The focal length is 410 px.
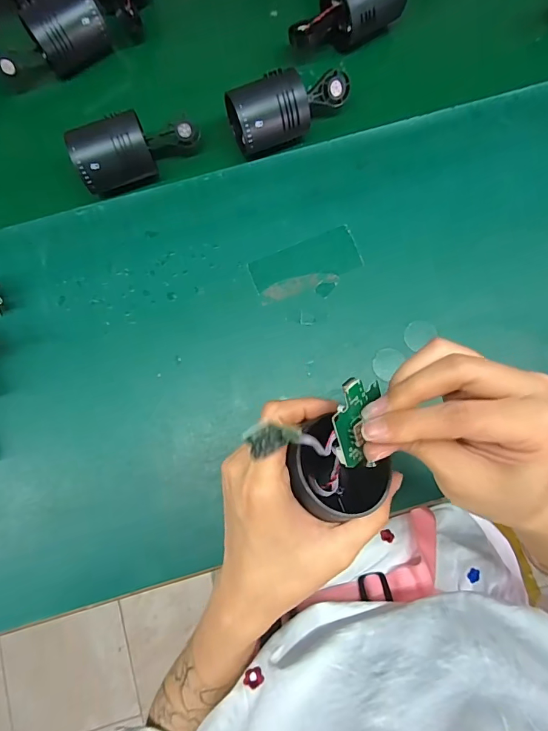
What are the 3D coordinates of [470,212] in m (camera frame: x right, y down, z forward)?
(0.185, -0.144, 0.388)

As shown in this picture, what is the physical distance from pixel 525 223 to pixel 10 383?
0.492 meters

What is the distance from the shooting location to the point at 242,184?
0.396 metres

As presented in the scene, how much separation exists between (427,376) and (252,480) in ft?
0.321

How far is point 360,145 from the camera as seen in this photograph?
1.339 feet

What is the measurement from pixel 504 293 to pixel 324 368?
0.577 ft

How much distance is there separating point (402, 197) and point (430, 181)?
3.0cm

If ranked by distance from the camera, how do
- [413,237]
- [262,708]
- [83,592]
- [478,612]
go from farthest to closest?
[413,237] > [83,592] > [478,612] > [262,708]

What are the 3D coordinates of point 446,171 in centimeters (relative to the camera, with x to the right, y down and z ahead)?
(16.7, -18.7, 39.9)

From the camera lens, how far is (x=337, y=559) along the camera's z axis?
217 mm

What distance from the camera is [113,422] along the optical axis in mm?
360

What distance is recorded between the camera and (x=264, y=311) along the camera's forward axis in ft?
1.228

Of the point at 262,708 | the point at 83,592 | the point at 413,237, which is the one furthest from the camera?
the point at 413,237

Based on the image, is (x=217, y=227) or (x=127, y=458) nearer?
(x=127, y=458)

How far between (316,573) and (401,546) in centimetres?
21.3

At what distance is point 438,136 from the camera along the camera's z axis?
40.7cm

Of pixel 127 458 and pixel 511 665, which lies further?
pixel 127 458

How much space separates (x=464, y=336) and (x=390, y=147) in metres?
0.201

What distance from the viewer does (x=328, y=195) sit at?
0.395m

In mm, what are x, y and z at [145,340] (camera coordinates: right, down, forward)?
(-115, -23, 370)

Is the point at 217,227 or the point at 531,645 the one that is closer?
the point at 531,645

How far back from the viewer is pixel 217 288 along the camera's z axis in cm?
37.8

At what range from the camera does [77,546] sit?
0.338 m
